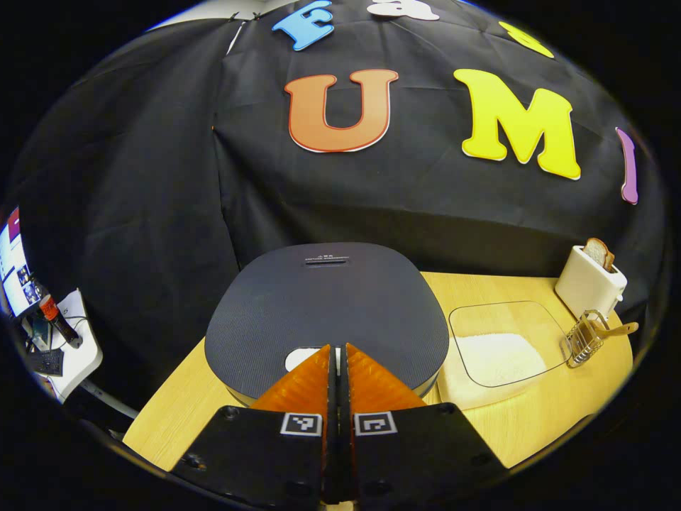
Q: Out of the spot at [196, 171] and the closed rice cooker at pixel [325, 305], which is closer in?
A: The closed rice cooker at pixel [325, 305]
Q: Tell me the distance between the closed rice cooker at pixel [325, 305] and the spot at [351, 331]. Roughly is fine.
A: Approx. 4 centimetres
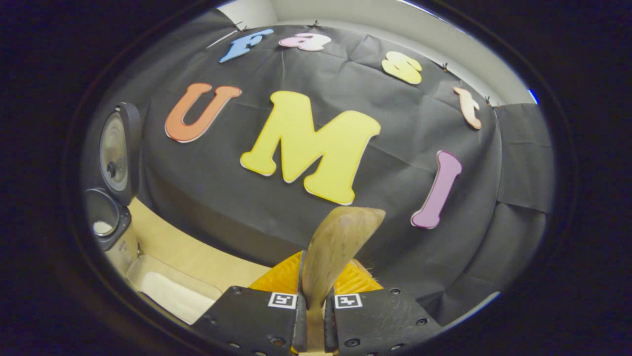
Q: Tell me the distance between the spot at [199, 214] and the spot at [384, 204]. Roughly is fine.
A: Approx. 58 centimetres
